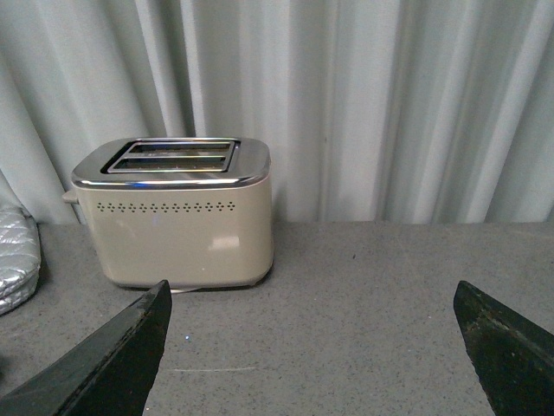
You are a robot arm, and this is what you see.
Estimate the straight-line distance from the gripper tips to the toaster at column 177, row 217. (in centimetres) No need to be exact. 35 cm
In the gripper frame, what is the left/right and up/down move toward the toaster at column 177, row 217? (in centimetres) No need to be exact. 13 cm left, then 15 cm down
